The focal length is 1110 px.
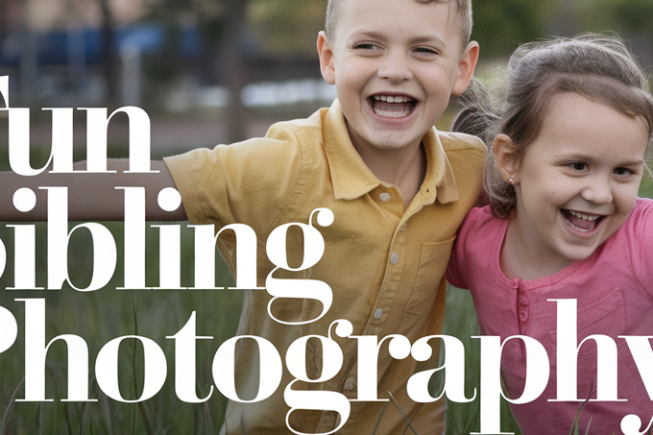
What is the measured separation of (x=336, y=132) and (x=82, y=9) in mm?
21549

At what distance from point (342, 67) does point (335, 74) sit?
6cm

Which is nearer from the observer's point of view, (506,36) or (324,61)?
(324,61)

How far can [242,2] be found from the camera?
48.2 ft

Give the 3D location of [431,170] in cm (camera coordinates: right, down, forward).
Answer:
(17, -8, 182)

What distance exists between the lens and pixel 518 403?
181cm

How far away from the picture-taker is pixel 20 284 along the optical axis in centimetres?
203

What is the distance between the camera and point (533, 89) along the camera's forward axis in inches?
68.2

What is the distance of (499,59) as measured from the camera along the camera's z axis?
20.4 meters

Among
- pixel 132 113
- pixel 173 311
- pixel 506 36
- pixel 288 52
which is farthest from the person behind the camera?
pixel 288 52

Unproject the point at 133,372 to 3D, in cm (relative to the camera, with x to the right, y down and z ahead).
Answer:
(-31, 25, 185)

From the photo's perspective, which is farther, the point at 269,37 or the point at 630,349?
the point at 269,37

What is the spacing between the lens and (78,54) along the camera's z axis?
110ft

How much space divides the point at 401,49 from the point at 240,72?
1340cm

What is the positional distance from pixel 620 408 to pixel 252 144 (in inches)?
28.6

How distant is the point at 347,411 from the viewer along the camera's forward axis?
1822mm

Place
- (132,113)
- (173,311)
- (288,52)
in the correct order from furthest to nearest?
1. (288,52)
2. (173,311)
3. (132,113)

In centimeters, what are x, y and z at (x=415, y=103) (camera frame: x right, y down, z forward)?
(14, -18, 176)

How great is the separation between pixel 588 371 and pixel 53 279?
0.87 m

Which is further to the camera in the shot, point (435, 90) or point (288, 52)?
point (288, 52)

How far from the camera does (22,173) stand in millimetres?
1709

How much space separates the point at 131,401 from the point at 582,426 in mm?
752

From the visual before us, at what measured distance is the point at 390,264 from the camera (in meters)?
1.79
